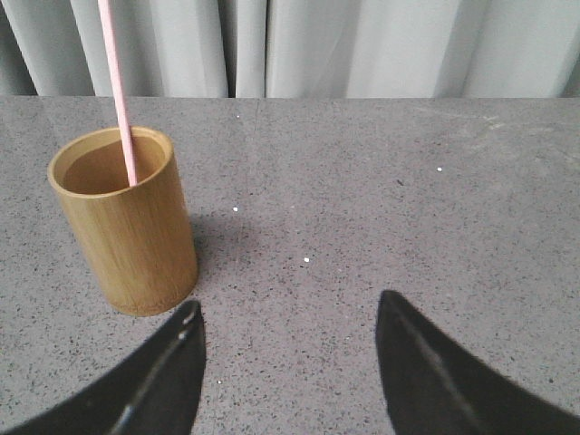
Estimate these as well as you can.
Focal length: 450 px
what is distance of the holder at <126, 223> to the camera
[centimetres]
28.6

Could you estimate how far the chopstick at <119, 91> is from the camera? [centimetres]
31.7

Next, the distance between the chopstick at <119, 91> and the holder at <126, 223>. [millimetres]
98

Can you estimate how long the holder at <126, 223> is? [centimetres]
14.5

